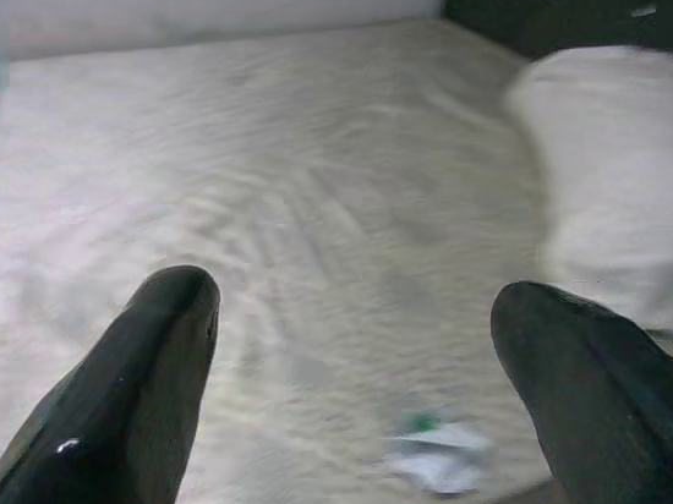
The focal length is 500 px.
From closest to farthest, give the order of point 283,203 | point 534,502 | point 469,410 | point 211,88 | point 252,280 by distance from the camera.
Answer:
point 534,502
point 469,410
point 252,280
point 283,203
point 211,88

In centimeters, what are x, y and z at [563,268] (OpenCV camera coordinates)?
(27.1, 2.0, 60.1)

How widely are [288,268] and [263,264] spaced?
33 millimetres

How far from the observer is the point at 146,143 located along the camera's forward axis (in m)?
0.898

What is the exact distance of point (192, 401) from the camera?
0.293 feet

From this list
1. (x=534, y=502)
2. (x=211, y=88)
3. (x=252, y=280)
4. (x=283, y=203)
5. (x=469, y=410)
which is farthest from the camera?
(x=211, y=88)

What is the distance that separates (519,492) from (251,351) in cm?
29.3

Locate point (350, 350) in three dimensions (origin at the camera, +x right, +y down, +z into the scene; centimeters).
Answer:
(1.5, 10.8, 54.5)

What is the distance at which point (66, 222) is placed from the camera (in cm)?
71.5

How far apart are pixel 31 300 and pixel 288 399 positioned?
0.348m

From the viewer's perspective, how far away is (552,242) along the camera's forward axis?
614 millimetres

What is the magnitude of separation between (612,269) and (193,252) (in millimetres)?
514

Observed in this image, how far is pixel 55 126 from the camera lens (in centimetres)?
93.8

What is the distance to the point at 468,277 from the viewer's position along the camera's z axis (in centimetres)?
64.2

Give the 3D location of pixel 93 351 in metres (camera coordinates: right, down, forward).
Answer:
(-0.035, 0.014, 0.071)

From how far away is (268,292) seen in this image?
0.611 meters

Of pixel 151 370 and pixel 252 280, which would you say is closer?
pixel 151 370

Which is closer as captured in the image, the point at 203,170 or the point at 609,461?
the point at 609,461

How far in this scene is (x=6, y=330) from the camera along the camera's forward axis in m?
0.556

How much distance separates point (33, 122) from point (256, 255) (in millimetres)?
607

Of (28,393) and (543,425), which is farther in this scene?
(28,393)

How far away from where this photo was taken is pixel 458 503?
1.379 ft
